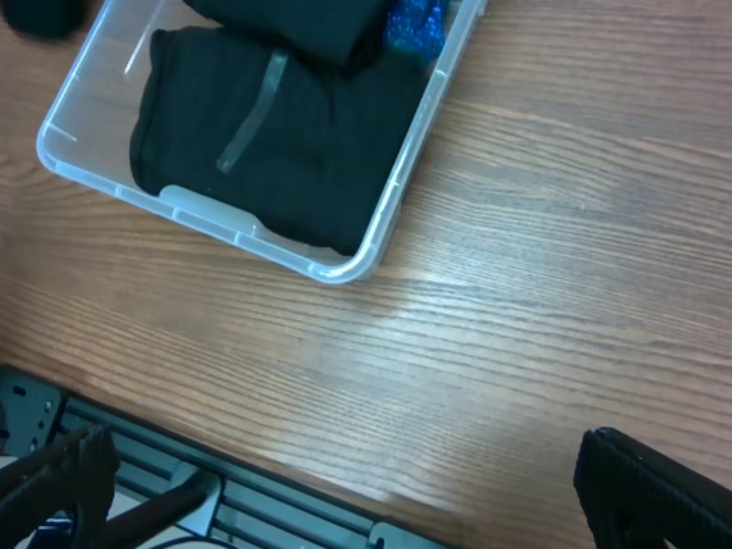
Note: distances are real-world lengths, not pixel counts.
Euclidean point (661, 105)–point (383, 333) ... 307 millimeters
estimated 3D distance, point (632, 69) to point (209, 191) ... 377 millimeters
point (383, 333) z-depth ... 433 millimeters
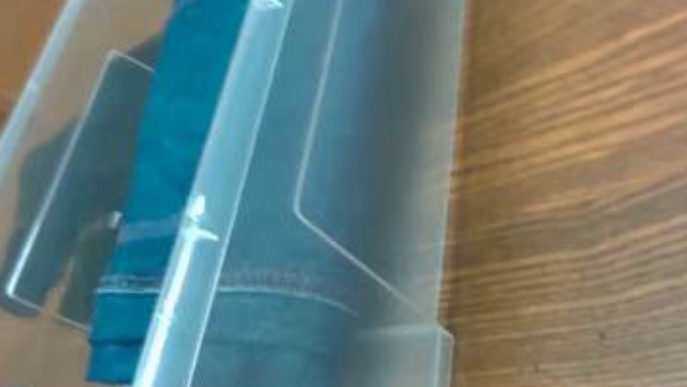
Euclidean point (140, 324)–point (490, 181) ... 179 millimeters
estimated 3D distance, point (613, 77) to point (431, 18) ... 86 millimeters
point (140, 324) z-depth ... 299 millimeters
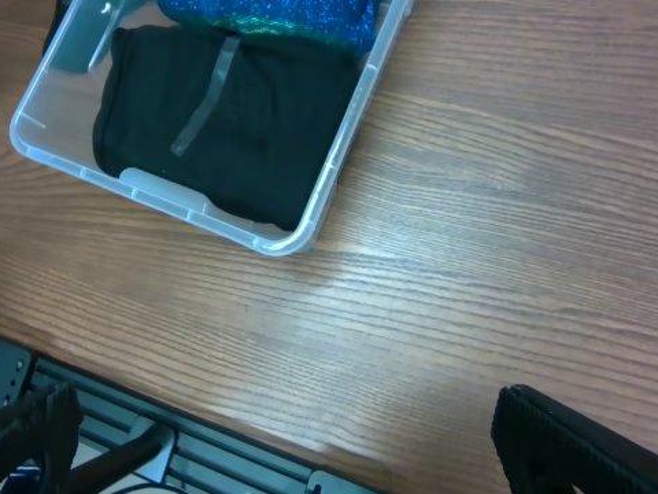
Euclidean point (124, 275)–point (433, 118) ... 360 millimeters
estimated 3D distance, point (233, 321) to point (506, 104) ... 342 millimeters
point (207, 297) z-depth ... 445 millimeters
